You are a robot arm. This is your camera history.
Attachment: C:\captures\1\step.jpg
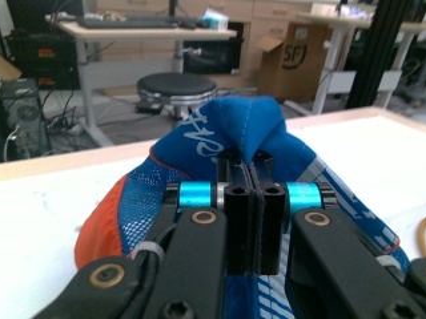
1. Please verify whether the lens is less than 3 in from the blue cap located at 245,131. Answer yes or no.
no
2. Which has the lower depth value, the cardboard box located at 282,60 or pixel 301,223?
pixel 301,223
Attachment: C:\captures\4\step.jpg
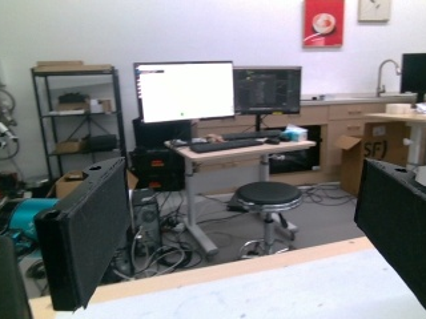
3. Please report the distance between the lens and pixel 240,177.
around 80.9 in
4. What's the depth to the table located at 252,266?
around 21.7 in
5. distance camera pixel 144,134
around 117.8 in
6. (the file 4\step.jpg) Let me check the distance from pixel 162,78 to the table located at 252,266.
around 54.5 in
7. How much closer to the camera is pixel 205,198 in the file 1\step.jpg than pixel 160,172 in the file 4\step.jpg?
109.8 in
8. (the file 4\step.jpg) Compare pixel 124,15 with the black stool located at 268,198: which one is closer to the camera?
the black stool located at 268,198
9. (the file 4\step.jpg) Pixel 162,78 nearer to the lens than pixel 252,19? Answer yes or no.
yes
